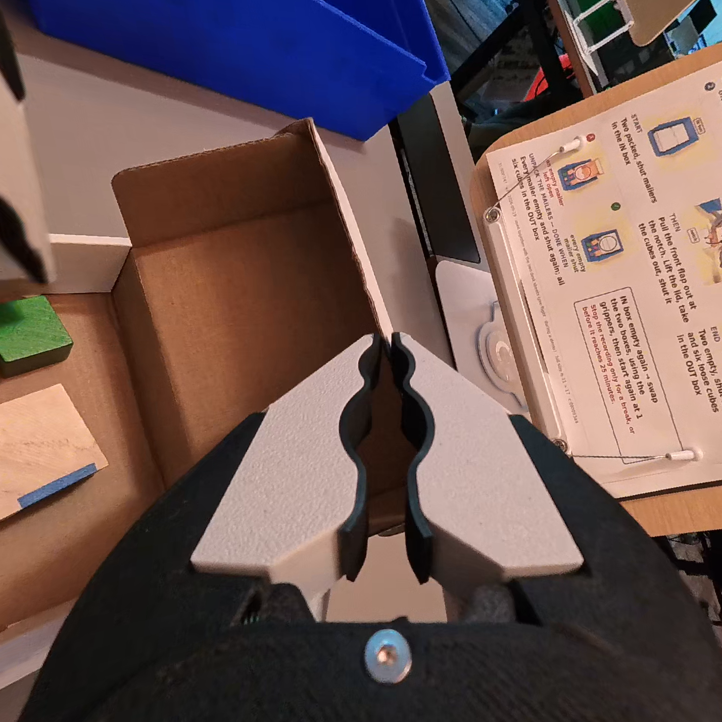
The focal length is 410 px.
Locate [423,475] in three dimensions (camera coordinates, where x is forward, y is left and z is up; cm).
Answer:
(7.7, -1.2, -2.2)

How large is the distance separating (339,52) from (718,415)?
37.7 cm

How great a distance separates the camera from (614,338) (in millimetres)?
295

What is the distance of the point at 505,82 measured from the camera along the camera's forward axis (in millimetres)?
2408

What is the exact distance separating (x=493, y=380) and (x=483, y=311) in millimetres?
88

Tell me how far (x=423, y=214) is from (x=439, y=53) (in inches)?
5.73

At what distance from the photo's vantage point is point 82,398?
0.697 ft

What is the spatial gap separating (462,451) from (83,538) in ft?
0.645

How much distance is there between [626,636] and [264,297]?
17.7 cm

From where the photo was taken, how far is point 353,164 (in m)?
0.410

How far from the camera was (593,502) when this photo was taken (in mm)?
70

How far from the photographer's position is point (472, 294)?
1.554 ft

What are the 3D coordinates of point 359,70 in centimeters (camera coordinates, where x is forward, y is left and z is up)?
(33.1, 0.0, 23.0)

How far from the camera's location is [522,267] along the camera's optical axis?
0.326 m

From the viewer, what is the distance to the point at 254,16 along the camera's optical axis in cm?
27.0

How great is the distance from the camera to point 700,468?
0.882 feet

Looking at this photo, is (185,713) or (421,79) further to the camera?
(421,79)

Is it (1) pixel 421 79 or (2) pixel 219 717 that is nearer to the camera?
(2) pixel 219 717

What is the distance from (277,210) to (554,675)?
195 mm

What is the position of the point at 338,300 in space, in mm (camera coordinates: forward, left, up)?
(193, 10, 28)
